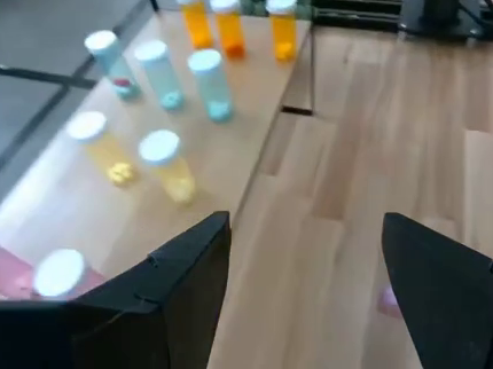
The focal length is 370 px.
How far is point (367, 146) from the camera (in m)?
0.492
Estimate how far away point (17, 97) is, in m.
1.914
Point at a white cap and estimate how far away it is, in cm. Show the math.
Pixel: (158, 144)
Edges: (145, 161), (174, 133)
Span in the image = sqrt((174 - 145)^2 + (161 - 133)^2) = 40 px
Actual span ≈ 2.6 cm
Distance = focal length * actual span / span in the image = 370 * 2.6 / 40 = 24.1 cm
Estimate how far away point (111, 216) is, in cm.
28.8
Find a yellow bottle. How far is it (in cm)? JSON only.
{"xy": [225, 1], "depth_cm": 34.9}
